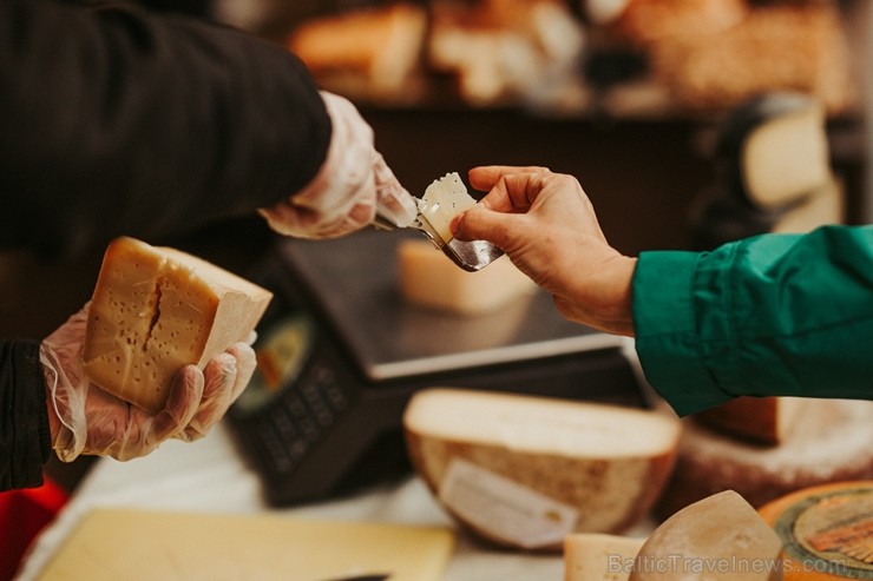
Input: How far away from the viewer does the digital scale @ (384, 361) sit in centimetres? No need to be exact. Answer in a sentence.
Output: By my estimate, the digital scale @ (384, 361) is 140 cm from the camera.
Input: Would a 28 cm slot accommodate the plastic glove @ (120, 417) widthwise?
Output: Yes.
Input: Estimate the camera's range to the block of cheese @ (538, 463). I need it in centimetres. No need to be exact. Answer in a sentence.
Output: Looking through the camera, the block of cheese @ (538, 463) is about 124 cm away.
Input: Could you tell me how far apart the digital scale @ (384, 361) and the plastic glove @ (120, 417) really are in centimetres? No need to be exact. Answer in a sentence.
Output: Measured in 3D, the distance from the digital scale @ (384, 361) to the plastic glove @ (120, 417) is 36 cm.
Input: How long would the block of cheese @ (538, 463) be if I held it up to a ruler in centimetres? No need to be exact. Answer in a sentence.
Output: At its longest, the block of cheese @ (538, 463) measures roughly 23 cm.
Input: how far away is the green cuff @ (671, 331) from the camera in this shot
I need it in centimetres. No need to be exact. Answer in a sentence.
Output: From where the picture was taken, the green cuff @ (671, 331) is about 94 cm away.
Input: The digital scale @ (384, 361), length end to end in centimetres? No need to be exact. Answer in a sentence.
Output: The longest measurement of the digital scale @ (384, 361) is around 38 cm.
